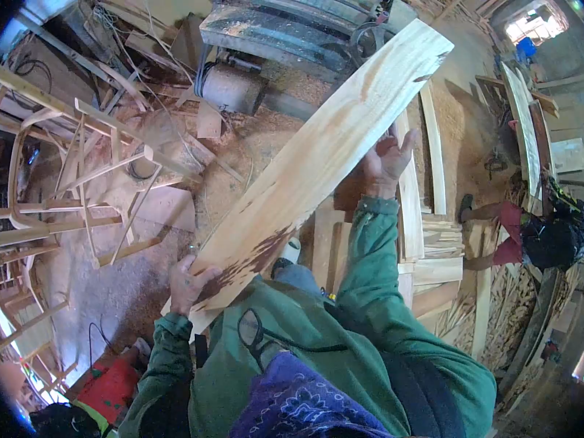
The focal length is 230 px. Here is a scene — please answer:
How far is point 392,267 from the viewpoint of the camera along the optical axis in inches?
14.41

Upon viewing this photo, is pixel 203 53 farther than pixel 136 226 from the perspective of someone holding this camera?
No

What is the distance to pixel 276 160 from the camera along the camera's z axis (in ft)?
1.406

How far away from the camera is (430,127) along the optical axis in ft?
4.460

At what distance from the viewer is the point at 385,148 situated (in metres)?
0.408

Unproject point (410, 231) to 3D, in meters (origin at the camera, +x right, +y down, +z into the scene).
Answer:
(0.576, 0.064, 0.990)

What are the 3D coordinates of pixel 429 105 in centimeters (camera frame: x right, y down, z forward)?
(109.2, -89.4, 136.1)

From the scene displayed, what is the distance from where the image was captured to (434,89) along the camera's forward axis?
135.1 cm

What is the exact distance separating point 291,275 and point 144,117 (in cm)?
135.0

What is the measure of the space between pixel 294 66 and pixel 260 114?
0.684 metres

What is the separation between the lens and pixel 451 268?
3.625ft

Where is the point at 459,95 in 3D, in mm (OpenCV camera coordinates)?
(1512, -1100, 1363)

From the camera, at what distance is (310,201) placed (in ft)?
1.378

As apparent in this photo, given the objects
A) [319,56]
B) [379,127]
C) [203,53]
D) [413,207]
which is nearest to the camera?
[379,127]

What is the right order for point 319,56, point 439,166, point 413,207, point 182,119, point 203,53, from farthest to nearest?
point 439,166 > point 182,119 > point 413,207 > point 203,53 > point 319,56

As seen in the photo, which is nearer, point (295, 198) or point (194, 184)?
point (295, 198)

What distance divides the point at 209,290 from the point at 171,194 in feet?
3.023

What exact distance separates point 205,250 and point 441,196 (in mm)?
1531

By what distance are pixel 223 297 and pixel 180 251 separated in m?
0.897

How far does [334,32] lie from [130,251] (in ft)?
4.190

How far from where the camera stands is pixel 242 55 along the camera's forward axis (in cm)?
88.9

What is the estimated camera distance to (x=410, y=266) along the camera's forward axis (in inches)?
39.92
